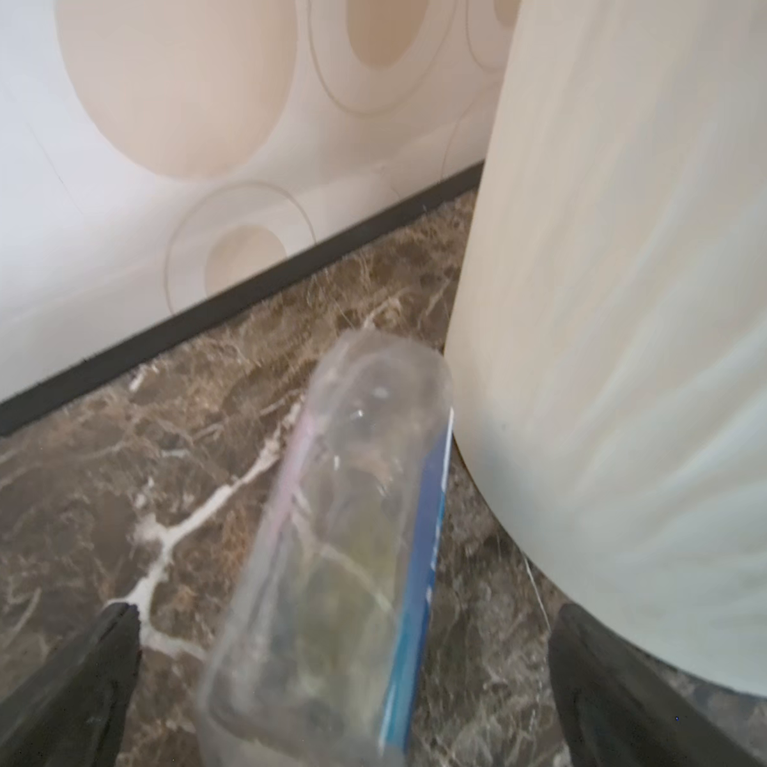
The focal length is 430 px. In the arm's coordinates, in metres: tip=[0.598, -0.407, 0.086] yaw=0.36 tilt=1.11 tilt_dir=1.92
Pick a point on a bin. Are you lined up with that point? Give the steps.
Bin: pixel (698, 266)
Where the gripper would land, going straight down: (336, 666)
Gap right in the picture ≈ 0.056 m
Gap up in the picture ≈ 0.038 m
Picture right, in the arm's axes = (cos(yaw), sin(yaw)) = (cos(0.36), sin(0.36)) = (0.936, 0.352)
Picture up, in the arm's axes = (-sin(yaw), cos(yaw)) = (-0.352, 0.936)
Move = gap right · picture right + gap up · picture up = 0.056 · (0.936, 0.352) + 0.038 · (-0.352, 0.936) = (0.039, 0.055) m
Goal = tip + move = (0.598, -0.407) + (0.039, 0.055) = (0.637, -0.352) m
Distance to move = √(0.039² + 0.055²) = 0.067 m
Lined up (within 0.02 m)? 0.067 ≥ 0.02, so no
